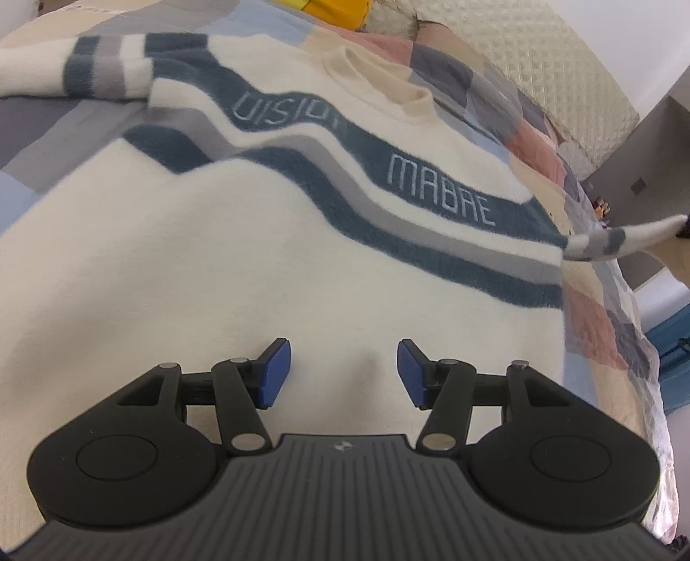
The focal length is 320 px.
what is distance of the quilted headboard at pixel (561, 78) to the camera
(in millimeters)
824 mm
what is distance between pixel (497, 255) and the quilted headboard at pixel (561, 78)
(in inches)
41.8 in
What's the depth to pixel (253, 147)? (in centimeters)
22.9 cm
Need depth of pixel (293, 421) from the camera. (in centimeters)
14.3 cm
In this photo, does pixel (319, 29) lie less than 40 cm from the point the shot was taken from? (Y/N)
N
